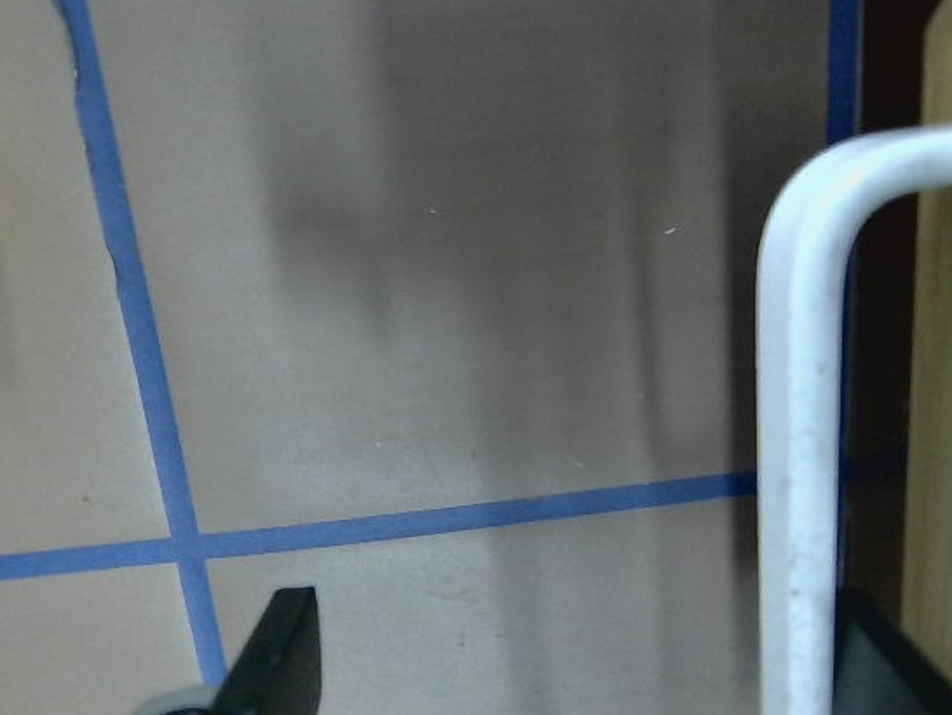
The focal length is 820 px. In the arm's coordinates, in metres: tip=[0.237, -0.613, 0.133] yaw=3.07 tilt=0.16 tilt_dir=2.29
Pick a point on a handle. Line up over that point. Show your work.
Handle: pixel (797, 450)
Spot straight below the gripper: (488, 336)
Gap right in the image ≈ 0.044 m
Gap up in the image ≈ 0.020 m (as if seen from straight overhead; perspective puts the point's pixel below the landing spot)
Image right, in the arm's axes = (cos(yaw), sin(yaw)) = (cos(3.07), sin(3.07)) = (-0.997, 0.072)
Image up, in the arm's axes = (-sin(yaw), cos(yaw)) = (-0.072, -0.997)
Move = gap right * image right + gap up * image up = 0.044 * (-0.997, 0.072) + 0.020 * (-0.072, -0.997) = (-0.045, -0.017) m
Goal = tip + move = (0.237, -0.613) + (-0.045, -0.017) = (0.192, -0.630) m
Distance to move = sqrt((-0.045)^2 + (-0.017)^2) = 0.048 m
Lined up already (within 0.02 m)? 0.048 >= 0.02, so no
